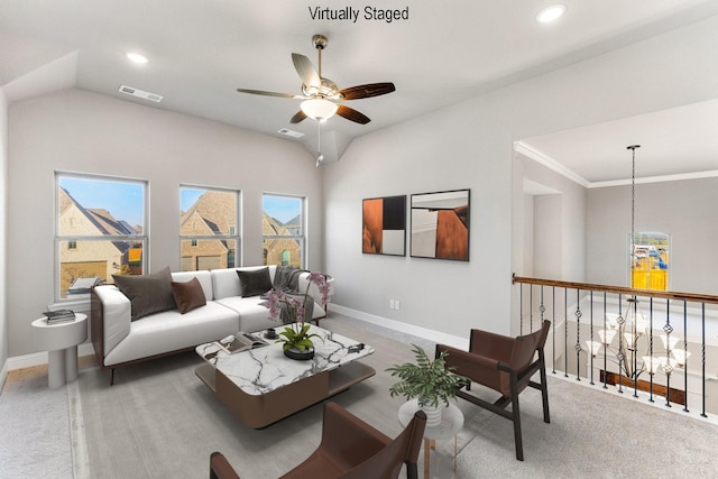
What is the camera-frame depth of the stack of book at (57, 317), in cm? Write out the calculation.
Edges: (45, 318), (75, 314)
Real size across the view ~ 28.8 cm
Size in the image = sqrt((75 - 45)**2 + (318 - 314)**2) = 30 px
Focal length ~ 300 px
Distance = focal length * real size / size in the image = 300 * 28.8 / 30 = 288.0 cm
